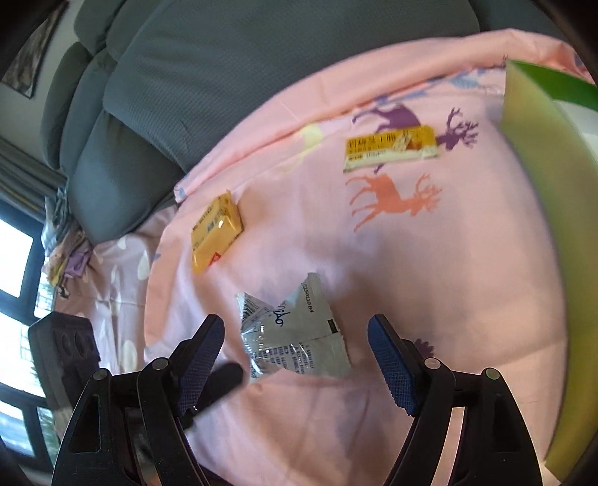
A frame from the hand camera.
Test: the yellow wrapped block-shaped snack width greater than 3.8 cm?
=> yep
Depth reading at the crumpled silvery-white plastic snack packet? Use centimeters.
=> 13.8 cm or so.
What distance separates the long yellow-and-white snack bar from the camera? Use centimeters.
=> 17.5 cm.
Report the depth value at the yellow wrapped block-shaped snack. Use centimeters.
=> It's about 25.1 cm away.
